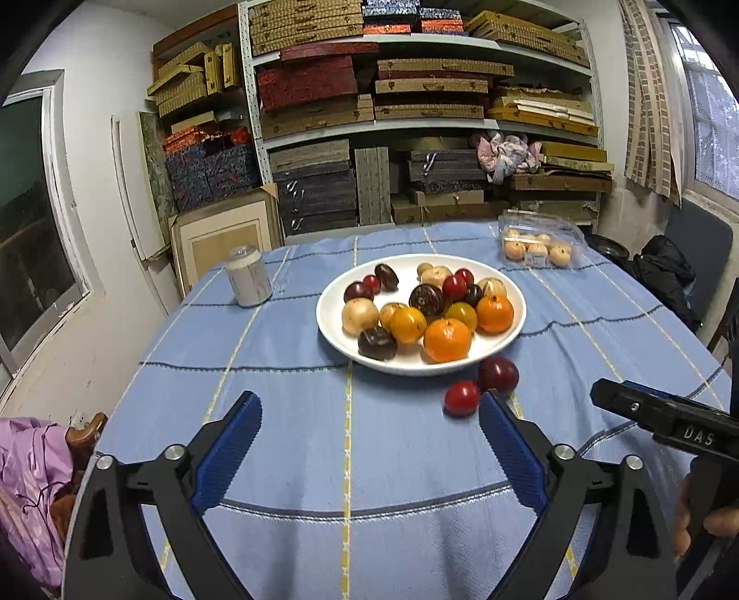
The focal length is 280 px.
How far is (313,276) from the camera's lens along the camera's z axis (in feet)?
1.668

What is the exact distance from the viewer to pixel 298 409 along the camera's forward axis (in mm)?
265

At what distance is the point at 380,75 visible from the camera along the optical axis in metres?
0.975

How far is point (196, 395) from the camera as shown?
0.928 feet

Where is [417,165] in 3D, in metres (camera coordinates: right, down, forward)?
(0.223, -0.716, 1.222)

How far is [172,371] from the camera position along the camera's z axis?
31.3 centimetres

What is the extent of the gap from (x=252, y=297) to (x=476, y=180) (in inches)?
49.55

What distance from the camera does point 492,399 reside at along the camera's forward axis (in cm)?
10.3

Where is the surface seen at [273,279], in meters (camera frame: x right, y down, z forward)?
(-0.189, -0.067, 0.523)

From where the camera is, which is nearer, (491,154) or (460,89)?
(460,89)

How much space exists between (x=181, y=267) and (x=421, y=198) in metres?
1.310

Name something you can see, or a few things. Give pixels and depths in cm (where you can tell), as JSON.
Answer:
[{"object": "white plate", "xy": [333, 330]}, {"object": "small red tomato", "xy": [461, 398], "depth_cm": 22.4}, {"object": "dark red plum", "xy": [498, 375], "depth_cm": 22.7}, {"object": "drink can", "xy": [248, 277], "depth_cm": 41.6}, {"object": "purple cloth", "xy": [28, 480]}]

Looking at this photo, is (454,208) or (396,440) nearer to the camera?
(396,440)

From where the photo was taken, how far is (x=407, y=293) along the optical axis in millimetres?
413

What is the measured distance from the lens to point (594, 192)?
45.68 inches

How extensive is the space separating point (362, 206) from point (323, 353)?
117.7 centimetres

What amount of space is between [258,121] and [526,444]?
4.842 feet

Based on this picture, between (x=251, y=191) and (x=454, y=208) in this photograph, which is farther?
(x=454, y=208)
